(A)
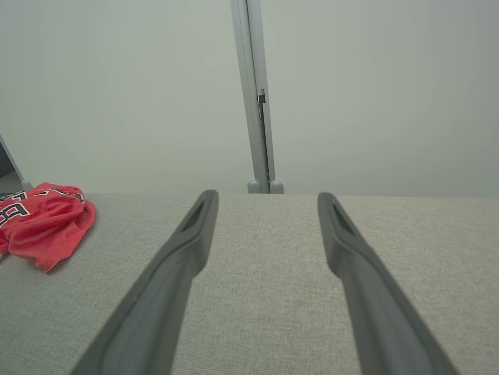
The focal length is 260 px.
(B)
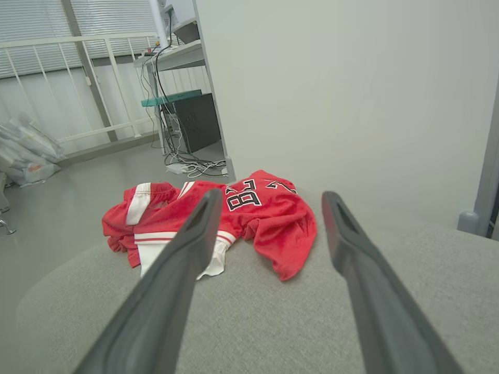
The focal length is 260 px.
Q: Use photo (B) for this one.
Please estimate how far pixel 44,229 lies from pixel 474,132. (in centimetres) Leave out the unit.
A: 206.6
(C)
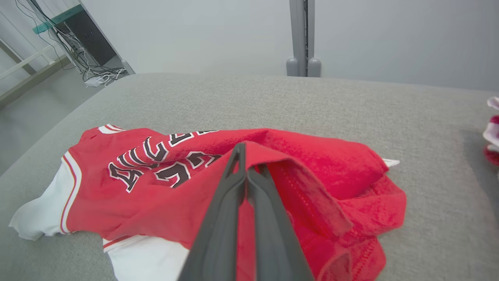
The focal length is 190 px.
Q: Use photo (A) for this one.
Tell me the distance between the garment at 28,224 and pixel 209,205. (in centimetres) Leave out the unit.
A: 37.1
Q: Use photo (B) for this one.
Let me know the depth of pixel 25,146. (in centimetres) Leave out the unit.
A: 235.6
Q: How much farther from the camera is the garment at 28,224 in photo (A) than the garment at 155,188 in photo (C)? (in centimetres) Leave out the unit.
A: 14.1
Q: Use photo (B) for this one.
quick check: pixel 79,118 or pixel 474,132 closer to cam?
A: pixel 474,132
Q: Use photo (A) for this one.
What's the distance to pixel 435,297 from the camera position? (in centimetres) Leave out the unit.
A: 21.5
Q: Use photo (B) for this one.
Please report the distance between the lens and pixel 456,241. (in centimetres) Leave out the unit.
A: 31.2
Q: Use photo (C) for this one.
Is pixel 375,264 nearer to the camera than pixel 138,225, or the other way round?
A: pixel 375,264
